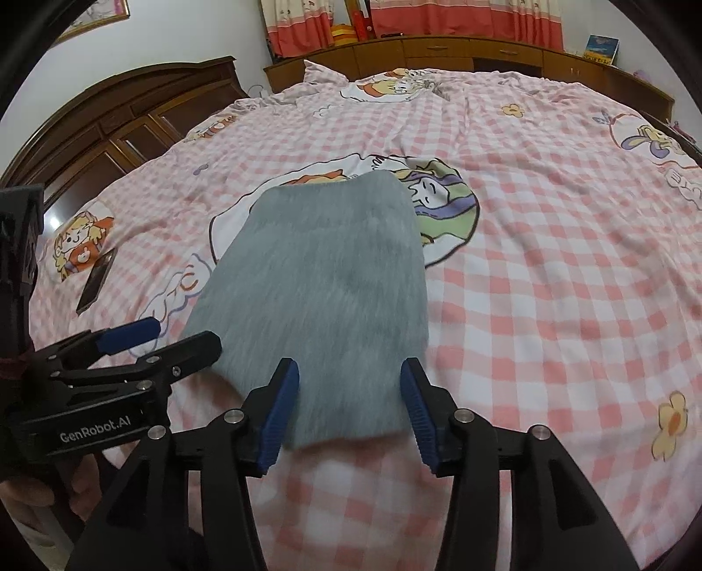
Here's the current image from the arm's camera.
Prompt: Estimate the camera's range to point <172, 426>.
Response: 16.9cm.

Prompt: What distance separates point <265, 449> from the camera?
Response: 6.7cm.

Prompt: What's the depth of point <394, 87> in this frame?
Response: 57.6cm.

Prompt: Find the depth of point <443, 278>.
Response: 19.2cm.

